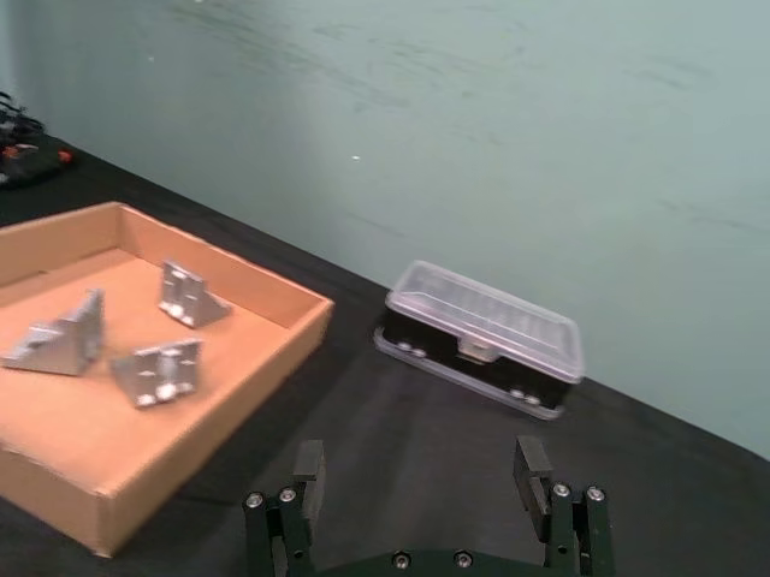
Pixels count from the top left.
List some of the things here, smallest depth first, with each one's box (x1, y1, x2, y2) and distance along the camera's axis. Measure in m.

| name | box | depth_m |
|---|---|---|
| cardboard box | [0, 203, 332, 555] | 0.227 |
| silver metal bracket | [2, 290, 105, 376] | 0.253 |
| silver metal bracket | [111, 338, 202, 408] | 0.253 |
| silver metal bracket | [159, 261, 231, 328] | 0.324 |
| clear plastic box | [375, 261, 585, 418] | 0.365 |

